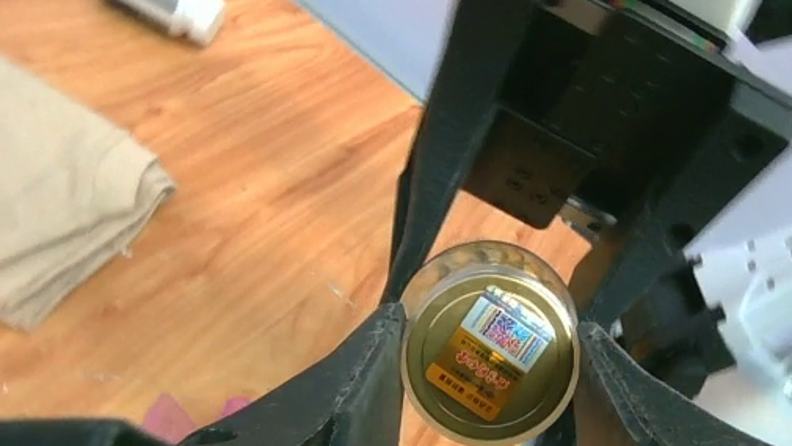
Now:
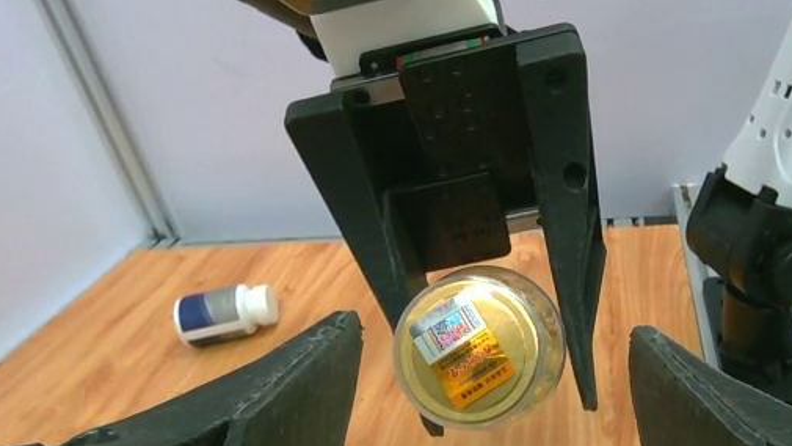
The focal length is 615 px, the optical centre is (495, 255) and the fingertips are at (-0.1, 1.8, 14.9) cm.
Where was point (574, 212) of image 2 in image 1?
[652, 269]
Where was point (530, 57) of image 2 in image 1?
[746, 108]
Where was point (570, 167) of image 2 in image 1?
[681, 226]
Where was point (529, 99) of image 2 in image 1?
[707, 144]
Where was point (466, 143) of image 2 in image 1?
[603, 119]
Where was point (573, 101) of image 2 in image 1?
[742, 175]
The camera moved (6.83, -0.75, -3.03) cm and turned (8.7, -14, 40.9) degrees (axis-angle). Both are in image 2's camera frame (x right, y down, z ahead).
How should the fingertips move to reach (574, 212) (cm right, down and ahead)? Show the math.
Same point in image 1: (652, 269)
Lens distortion: small
Without the rotation = (652, 269) rotated by (-8.7, 14, -40.9) degrees = (814, 189)
Parallax in x = 814 - 574 = 240 px
Pixels from centre = 814 - 495 = 319 px
Depth = (focal length * move right - pixels from centre * move ahead) / parallax = (615 * 6.83 - 319 * (-3.03)) / 240 = (4200.45 - (-966.57)) / 240 = 5167.02 / 240 = 21.5 cm
Right of the camera = (x - centre x) * depth / focal length = (574 - 495) * 21.5 / 615 = 2.8 cm
Down from the camera = (y - centre y) * depth / focal length = (212 - 255) * 21.5 / 615 = -1.5 cm
Offset = (right, down, depth) - fingertips = (2.8, -1.5, 21.5) - (-0.1, 1.8, 14.9) = (2.9, -3.3, 6.6) cm
Between the fingers? no
